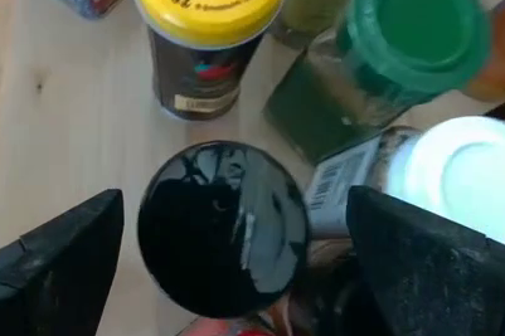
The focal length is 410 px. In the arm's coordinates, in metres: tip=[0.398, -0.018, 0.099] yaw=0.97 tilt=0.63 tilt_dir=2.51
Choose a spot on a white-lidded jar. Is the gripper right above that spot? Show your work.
White-lidded jar: at (480, 180)
Going straight down, the gripper lands at: (230, 204)
Gap right in the picture ≈ 0.071 m
Gap up in the picture ≈ 0.006 m
Picture right, in the arm's axes = (cos(yaw), sin(yaw)) = (cos(0.97), sin(0.97)) = (0.565, 0.825)
Picture up, in the arm's axes = (-sin(yaw), cos(yaw)) = (-0.825, 0.565)
Move = gap right · picture right + gap up · picture up = 0.071 · (0.565, 0.825) + 0.006 · (-0.825, 0.565) = (0.035, 0.062) m
Goal = tip + move = (0.398, -0.018) + (0.035, 0.062) = (0.433, 0.044) m
Length of the move = √(0.035² + 0.062²) = 0.071 m
Lined up (within 0.02 m)? 0.071 ≥ 0.02, so no
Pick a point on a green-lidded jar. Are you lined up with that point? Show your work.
Green-lidded jar: at (413, 23)
Going straight down, the gripper lands at: (230, 204)
Gap right in the picture ≈ 0.056 m
Gap up in the picture ≈ 0.053 m
Picture right, in the arm's axes = (cos(yaw), sin(yaw)) = (cos(0.97), sin(0.97)) = (0.565, 0.825)
Picture up, in the arm's axes = (-sin(yaw), cos(yaw)) = (-0.825, 0.565)
Move = gap right · picture right + gap up · picture up = 0.056 · (0.565, 0.825) + 0.053 · (-0.825, 0.565) = (-0.012, 0.076) m
Goal = tip + move = (0.398, -0.018) + (-0.012, 0.076) = (0.386, 0.058) m
Length of the move = √((-0.012)² + 0.076²) = 0.077 m
Lined up (within 0.02 m)? 0.077 ≥ 0.02, so no
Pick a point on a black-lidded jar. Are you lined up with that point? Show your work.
Black-lidded jar: at (221, 233)
Going straight down, the gripper lands at: (230, 204)
Gap right in the picture ≈ -0.003 m
Gap up in the picture ≈ -0.008 m
Picture right, in the arm's axes = (cos(yaw), sin(yaw)) = (cos(0.97), sin(0.97)) = (0.565, 0.825)
Picture up, in the arm's axes = (-sin(yaw), cos(yaw)) = (-0.825, 0.565)
Move = gap right · picture right + gap up · picture up = -0.003 · (0.565, 0.825) + (-0.008) · (-0.825, 0.565) = (0.005, -0.007) m
Goal = tip + move = (0.398, -0.018) + (0.005, -0.007) = (0.403, -0.025) m
Length of the move = √(0.005² + (-0.007)²) = 0.009 m
Lined up (within 0.02 m)? 0.009 < 0.02, so yes
